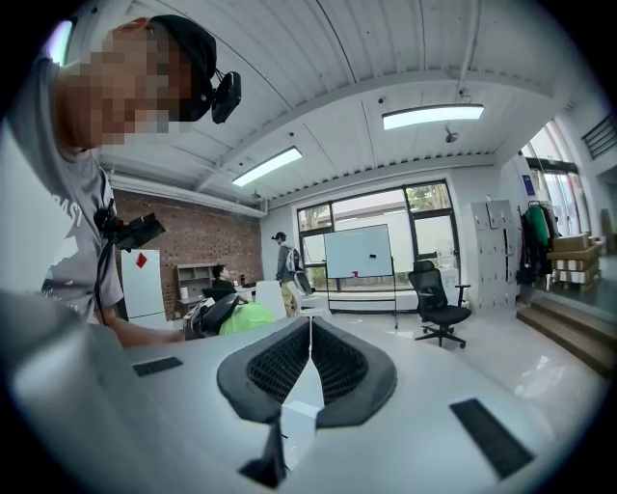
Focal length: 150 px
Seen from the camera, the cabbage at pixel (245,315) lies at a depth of 19.3cm.
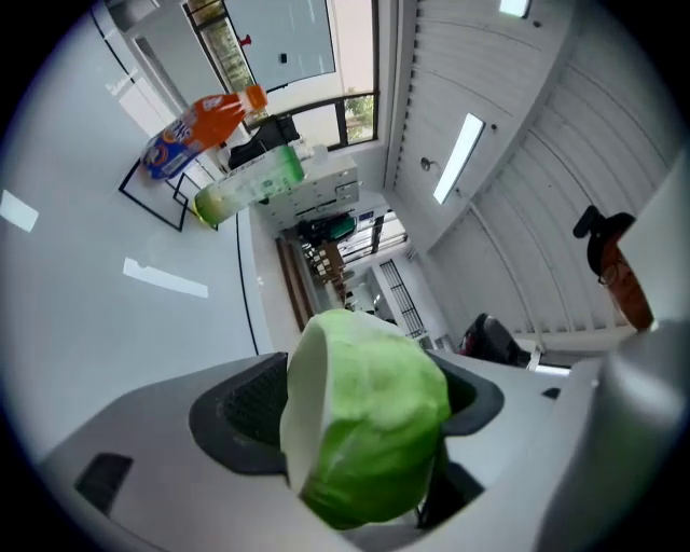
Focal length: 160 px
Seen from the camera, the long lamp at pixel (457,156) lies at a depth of 127.5cm.
